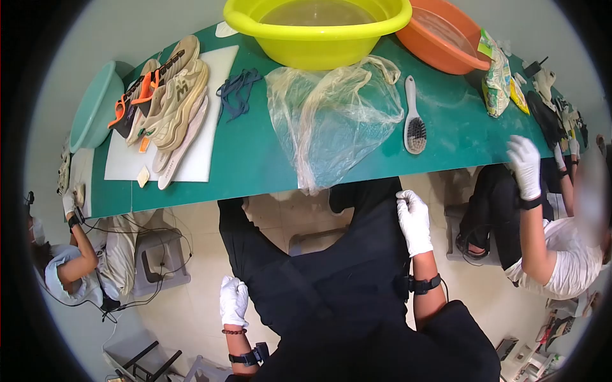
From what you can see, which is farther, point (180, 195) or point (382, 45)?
point (382, 45)

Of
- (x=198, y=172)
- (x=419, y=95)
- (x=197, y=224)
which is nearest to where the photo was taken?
(x=198, y=172)

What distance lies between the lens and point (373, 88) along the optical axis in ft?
1.247

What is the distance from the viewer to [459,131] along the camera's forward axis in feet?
1.229

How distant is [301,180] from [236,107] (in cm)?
21.6

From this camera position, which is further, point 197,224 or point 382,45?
point 197,224

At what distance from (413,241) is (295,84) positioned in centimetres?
42.5

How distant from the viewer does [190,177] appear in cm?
34.4

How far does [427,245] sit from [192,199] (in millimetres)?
522

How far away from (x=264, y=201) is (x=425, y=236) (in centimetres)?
87.5

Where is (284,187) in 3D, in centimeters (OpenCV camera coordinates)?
(-6.8, -0.3, 35.6)

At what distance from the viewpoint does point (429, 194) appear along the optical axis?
3.522 ft

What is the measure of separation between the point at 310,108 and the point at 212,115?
218mm

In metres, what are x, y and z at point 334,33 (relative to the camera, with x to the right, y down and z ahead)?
(0.019, -0.228, 0.219)

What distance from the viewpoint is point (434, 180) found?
3.485 ft

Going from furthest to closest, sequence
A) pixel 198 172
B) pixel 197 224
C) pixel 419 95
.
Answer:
pixel 197 224
pixel 419 95
pixel 198 172

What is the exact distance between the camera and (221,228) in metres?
0.592

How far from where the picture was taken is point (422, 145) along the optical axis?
0.345m

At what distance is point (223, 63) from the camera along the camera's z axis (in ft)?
1.212

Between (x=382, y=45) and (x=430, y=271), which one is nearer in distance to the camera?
(x=430, y=271)

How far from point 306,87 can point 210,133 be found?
0.226 meters

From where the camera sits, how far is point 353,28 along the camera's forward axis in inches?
8.56

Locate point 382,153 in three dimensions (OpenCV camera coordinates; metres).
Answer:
(0.120, -0.070, 0.368)
